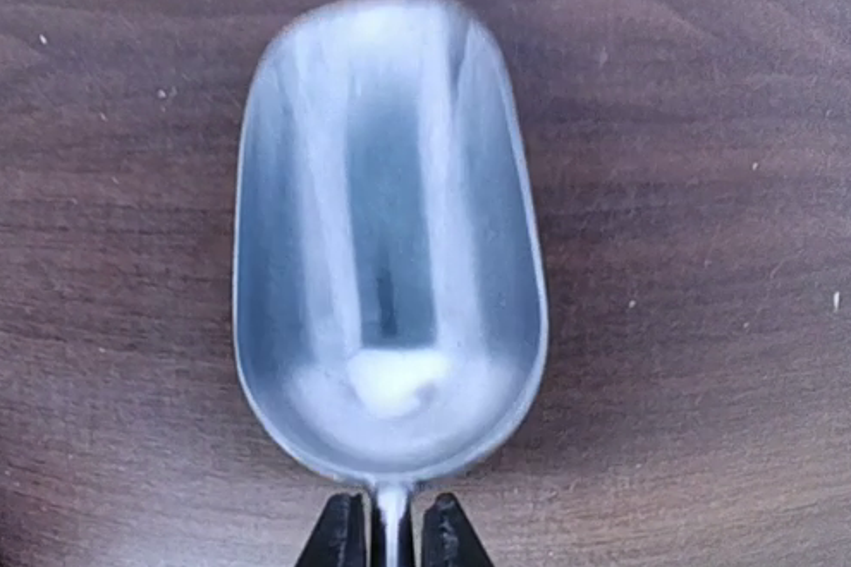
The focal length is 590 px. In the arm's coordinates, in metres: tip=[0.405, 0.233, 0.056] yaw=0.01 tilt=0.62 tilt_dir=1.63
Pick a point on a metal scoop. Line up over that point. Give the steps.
Metal scoop: pixel (392, 296)
Going straight down, the gripper lands at: (398, 464)
Gap right in the image ≈ 0.000 m
Gap up in the image ≈ 0.041 m
Image right, in the arm's axes = (cos(yaw), sin(yaw)) = (cos(0.01), sin(0.01)) = (1.000, 0.010)
Image up, in the arm's axes = (-sin(yaw), cos(yaw)) = (-0.010, 1.000)
Move = gap right × image right + gap up × image up = 0.000 × (1.000, 0.010) + 0.041 × (-0.010, 1.000) = (0.000, 0.041) m
Goal = tip + move = (0.405, 0.233) + (0.000, 0.041) = (0.405, 0.274) m
Length of the move = √(0.000² + 0.041²) = 0.041 m
Lined up already (within 0.02 m)? 0.041 ≥ 0.02, so no
